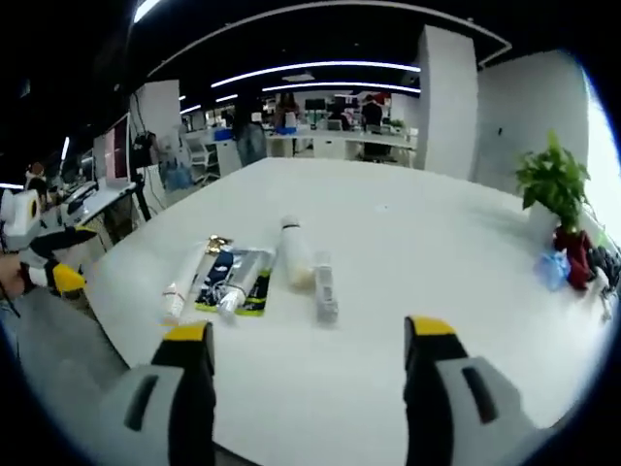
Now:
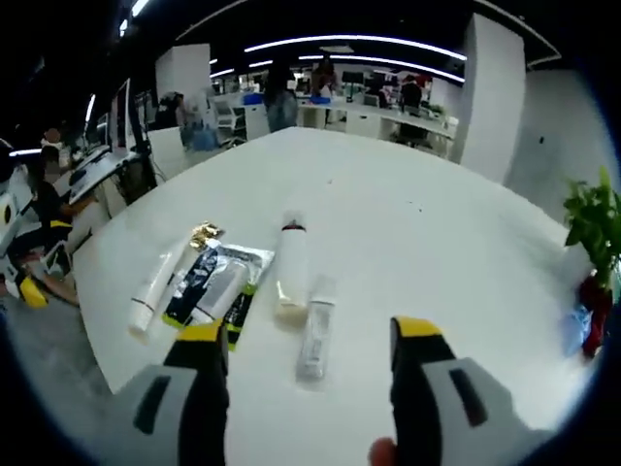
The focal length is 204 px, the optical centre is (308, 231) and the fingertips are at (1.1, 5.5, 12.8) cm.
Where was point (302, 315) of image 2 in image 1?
[311, 278]
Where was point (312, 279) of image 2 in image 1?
[313, 254]
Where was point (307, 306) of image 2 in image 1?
[314, 270]
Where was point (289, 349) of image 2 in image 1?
[307, 304]
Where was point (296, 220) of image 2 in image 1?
[292, 222]
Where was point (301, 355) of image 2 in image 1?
[316, 305]
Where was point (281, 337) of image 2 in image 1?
[298, 298]
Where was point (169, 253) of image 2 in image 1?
[190, 258]
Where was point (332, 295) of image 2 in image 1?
[329, 262]
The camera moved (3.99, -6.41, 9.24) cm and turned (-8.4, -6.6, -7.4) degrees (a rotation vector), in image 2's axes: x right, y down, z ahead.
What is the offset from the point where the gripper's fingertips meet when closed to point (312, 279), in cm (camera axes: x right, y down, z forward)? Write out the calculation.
Match in image 1: (313, 254)
Lens distortion: small
With the camera's turn undone = (313, 254) rotated by (8.4, 6.6, 7.4) degrees = (335, 226)
Shift in y = 226 - 279 = -53 px
Pixels from centre = 226 - 231 = -5 px
Depth = (focal length * move down - pixels from centre * move ahead) / shift = (204 * (-6.41) - (-5) * 9.24) / (-53) = (-1307.64 - (-46.2)) / (-53) = -1261.44 / (-53) = 23.8 cm
Right of the camera = (x - centre x) * depth / focal length = (312 - 308) * 23.8 / 204 = 0.5 cm
Down from the camera = (y - centre y) * depth / focal length = (279 - 231) * 23.8 / 204 = 5.6 cm
Offset = (right, down, depth) - fingertips = (0.5, 5.6, 23.8) - (1.1, 5.5, 12.8) = (-0.6, 0.1, 11.0) cm
If I closed now, would that point be between the fingertips? no
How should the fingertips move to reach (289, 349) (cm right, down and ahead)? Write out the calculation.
Match in image 1: (307, 304)
Lens distortion: too large to triangulate
Estimated depth: about 19.4 cm
Right of the camera: about -2.1 cm
Down from the camera: about 12.8 cm
Offset = (right, down, depth) - fingertips = (-2.1, 12.8, 19.4) - (1.1, 5.5, 12.8) = (-3.2, 7.3, 6.6) cm
If I closed now, would that point be between the fingertips? no
